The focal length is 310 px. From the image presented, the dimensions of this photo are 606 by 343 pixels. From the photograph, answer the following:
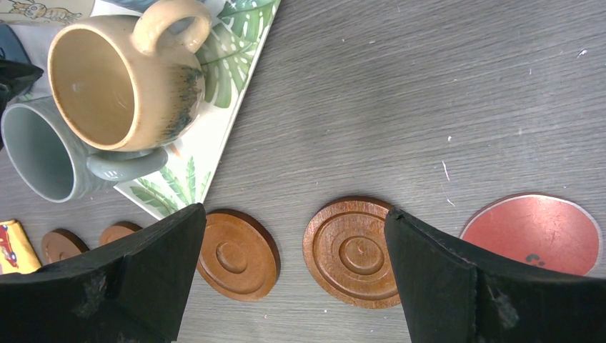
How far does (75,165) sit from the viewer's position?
0.252 meters

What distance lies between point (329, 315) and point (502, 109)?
247mm

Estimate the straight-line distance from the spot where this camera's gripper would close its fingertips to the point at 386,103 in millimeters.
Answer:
132

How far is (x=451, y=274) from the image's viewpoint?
0.276 ft

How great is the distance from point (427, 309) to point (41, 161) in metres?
0.351

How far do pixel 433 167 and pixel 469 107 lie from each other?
0.163 ft

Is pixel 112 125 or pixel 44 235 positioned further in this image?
pixel 44 235

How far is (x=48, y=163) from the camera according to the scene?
0.967ft

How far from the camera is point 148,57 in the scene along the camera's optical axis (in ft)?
0.665

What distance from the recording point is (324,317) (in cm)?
32.6

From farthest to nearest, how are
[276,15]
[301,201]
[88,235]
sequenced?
[88,235]
[301,201]
[276,15]

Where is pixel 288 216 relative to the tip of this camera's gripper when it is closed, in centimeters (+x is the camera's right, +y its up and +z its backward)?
(-0.8, -2.2, -15.2)

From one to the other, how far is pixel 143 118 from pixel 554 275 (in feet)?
0.735

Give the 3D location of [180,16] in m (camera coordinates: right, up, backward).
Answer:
(-0.076, 0.101, -0.195)

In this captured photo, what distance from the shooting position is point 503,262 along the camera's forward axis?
0.081 m

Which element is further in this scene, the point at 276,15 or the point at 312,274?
the point at 312,274

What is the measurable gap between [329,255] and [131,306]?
8.67 inches

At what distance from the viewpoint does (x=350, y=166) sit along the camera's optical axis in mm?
262

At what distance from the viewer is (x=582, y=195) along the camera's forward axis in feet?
0.682

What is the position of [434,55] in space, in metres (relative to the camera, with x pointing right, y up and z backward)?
(0.094, 0.083, -0.213)

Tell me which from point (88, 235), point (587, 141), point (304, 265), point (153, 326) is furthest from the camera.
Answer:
point (88, 235)

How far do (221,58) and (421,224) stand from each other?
22.5 centimetres

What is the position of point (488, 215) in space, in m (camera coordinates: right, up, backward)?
(0.144, -0.031, -0.233)

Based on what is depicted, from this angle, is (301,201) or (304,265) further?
(304,265)

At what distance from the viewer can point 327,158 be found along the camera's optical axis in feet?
0.876

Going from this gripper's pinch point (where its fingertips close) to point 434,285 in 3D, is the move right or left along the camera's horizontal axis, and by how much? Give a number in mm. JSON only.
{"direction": "right", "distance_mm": 45}

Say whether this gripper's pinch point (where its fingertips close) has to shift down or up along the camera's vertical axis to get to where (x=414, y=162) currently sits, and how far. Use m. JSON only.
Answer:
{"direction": "up", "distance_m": 0.028}
